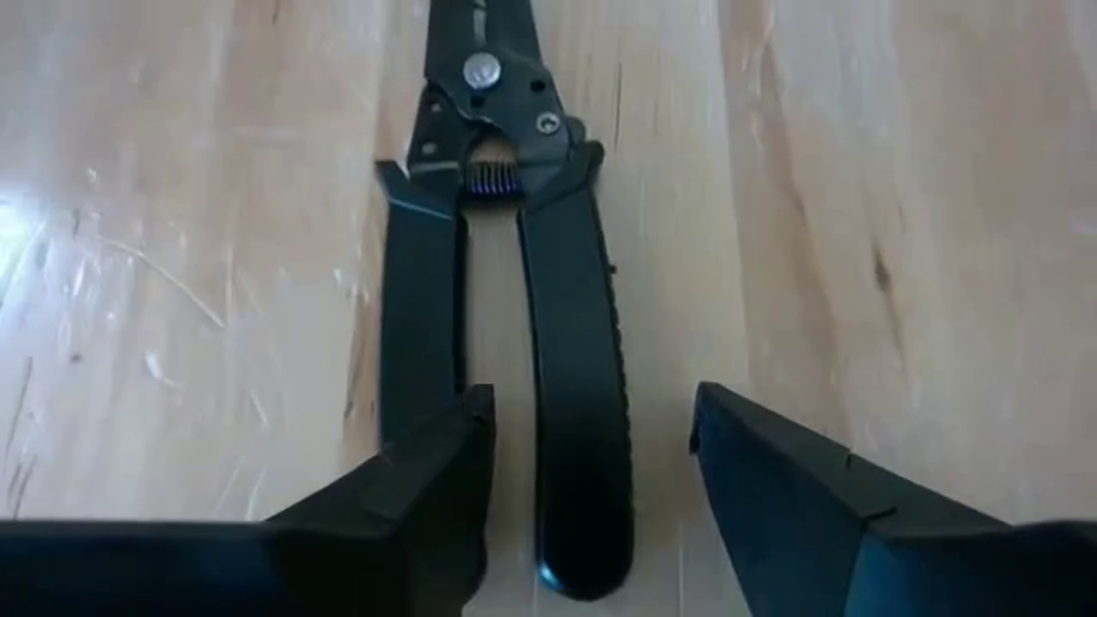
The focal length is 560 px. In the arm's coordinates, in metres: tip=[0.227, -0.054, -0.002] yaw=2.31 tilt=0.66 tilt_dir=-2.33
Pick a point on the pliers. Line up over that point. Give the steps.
Pliers: at (578, 343)
Going straight down, the gripper lands at: (603, 410)
Offset right in the image ≈ -0.006 m
Offset up in the image ≈ 0.013 m
Image right, in the arm's axes = (cos(yaw), sin(yaw)) = (cos(2.31), sin(2.31)) = (-0.674, 0.739)
Image up, in the arm's axes = (-sin(yaw), cos(yaw)) = (-0.739, -0.674)
Move = offset right × image right + offset up × image up = -0.006 × (-0.674, 0.739) + 0.013 × (-0.739, -0.674) = (-0.006, -0.013) m
Goal = tip + move = (0.227, -0.054) + (-0.006, -0.013) = (0.221, -0.067) m
Length of the move = √((-0.006)² + (-0.013)²) = 0.014 m
Lined up to begin with (within 0.02 m)? 0.014 < 0.02, so yes
